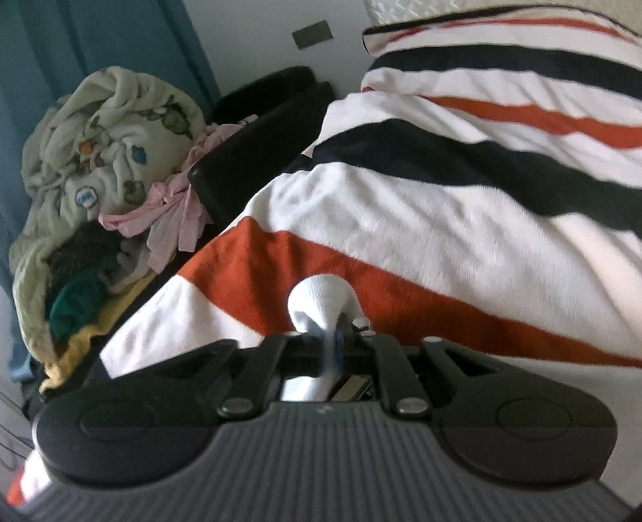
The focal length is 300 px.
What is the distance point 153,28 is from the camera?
100.4 cm

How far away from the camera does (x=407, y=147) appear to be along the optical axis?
0.292 metres

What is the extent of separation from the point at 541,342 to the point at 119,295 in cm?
89.6

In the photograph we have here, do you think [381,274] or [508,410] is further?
[381,274]

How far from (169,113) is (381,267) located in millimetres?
920

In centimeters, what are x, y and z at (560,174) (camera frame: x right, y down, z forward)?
(21.5, -6.9, 20.7)

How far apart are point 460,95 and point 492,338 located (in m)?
0.423

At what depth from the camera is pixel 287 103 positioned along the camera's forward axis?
2.982ft

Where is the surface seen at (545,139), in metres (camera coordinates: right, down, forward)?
(0.261, -0.132, 0.269)

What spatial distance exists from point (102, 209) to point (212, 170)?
36.8cm

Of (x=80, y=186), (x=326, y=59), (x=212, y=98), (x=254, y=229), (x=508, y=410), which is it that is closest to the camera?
(x=508, y=410)

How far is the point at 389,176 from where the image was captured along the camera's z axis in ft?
0.926

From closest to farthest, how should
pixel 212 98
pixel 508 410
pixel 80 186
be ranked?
1. pixel 508 410
2. pixel 80 186
3. pixel 212 98

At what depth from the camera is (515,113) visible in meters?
0.337

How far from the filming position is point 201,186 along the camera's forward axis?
0.716m

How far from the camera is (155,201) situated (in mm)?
743

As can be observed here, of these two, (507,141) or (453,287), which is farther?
(507,141)

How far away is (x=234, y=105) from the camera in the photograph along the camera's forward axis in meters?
1.308

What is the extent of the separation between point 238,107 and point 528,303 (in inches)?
57.69

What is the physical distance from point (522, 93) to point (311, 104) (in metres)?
0.765

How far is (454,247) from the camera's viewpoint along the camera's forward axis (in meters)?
0.205

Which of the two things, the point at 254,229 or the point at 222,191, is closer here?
the point at 254,229

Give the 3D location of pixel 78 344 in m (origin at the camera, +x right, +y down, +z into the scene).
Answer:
(-0.662, 0.253, 0.559)
